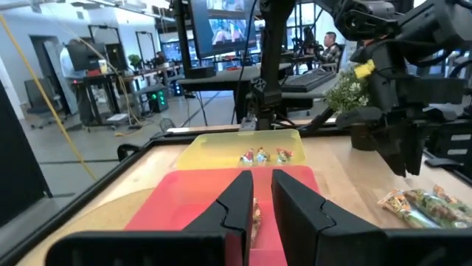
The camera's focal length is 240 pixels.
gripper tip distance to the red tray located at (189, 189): 0.367 metres.
